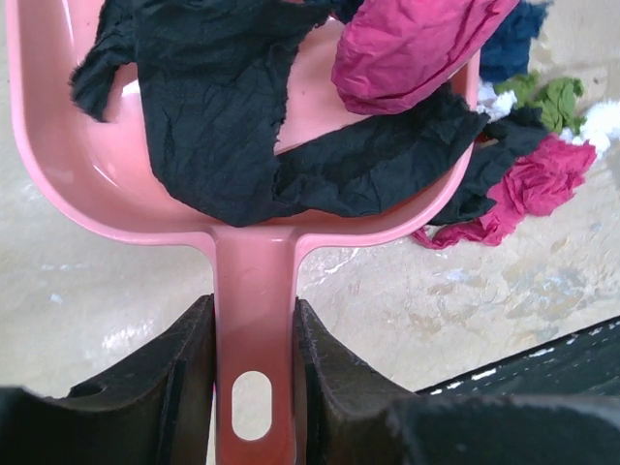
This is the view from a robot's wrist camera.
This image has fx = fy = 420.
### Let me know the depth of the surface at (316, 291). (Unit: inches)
10.6 inches

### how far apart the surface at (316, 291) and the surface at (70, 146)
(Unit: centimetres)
17.3 centimetres

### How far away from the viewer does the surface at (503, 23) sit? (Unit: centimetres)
25.3 centimetres

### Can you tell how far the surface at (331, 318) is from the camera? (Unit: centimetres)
27.4 centimetres

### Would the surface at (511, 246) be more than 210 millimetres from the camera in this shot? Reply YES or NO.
YES

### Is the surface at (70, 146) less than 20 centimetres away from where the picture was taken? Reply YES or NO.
YES

